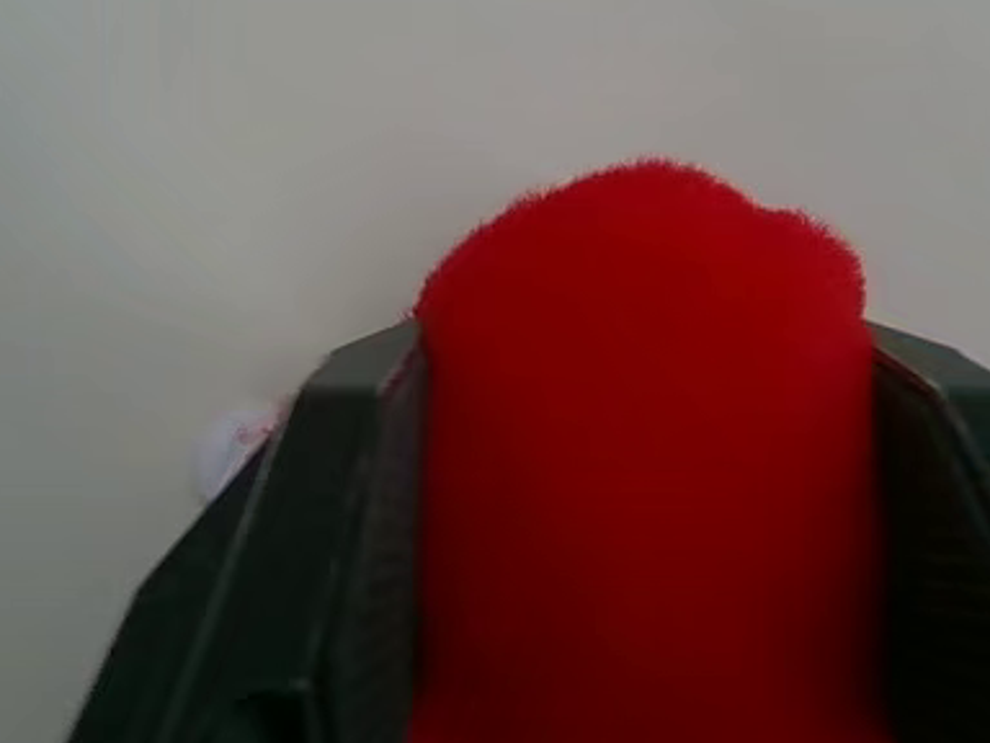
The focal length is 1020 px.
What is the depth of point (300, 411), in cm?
7.0
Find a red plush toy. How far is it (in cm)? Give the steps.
Position in the image: (656, 522)
Edges: (426, 513), (877, 513)
Size in pixels = 877 - 426 = 451 px
Real size ~ 3.4 cm
Depth = focal length * real size / size in pixels = 1020 * 3.4 / 451 = 7.7 cm
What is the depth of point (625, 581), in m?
0.073
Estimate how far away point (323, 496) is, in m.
0.063
